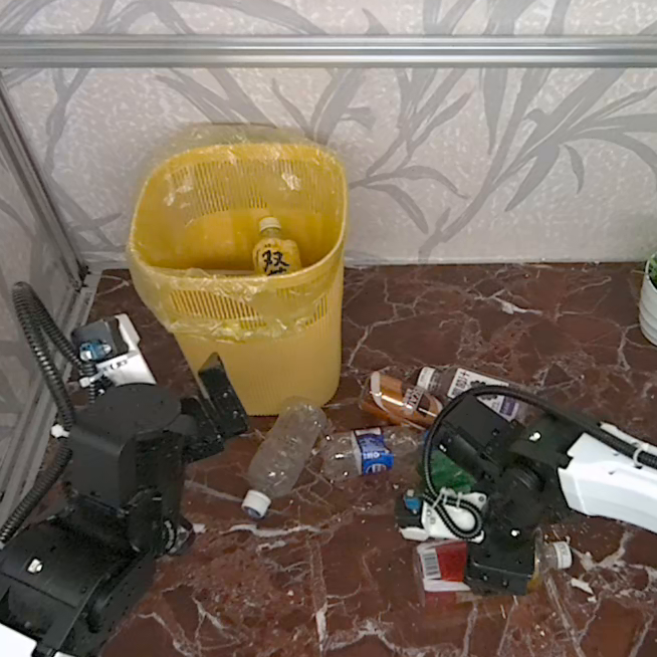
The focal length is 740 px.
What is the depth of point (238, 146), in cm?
96.0
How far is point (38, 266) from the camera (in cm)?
118.1
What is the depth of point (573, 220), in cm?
121.5
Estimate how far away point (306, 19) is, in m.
0.947
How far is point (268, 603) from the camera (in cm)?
88.0
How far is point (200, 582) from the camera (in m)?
0.897
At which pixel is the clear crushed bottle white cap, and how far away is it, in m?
(286, 453), 0.951 m
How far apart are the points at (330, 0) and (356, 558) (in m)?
0.699
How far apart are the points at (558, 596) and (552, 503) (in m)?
0.320
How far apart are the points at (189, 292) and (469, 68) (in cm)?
50.1
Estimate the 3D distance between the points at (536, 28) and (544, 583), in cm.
70.3
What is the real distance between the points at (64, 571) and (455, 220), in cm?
87.5
